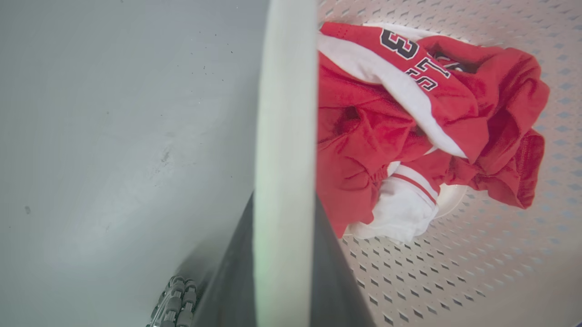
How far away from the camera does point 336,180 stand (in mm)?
174

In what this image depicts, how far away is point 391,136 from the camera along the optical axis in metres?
0.171

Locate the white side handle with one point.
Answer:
(284, 114)
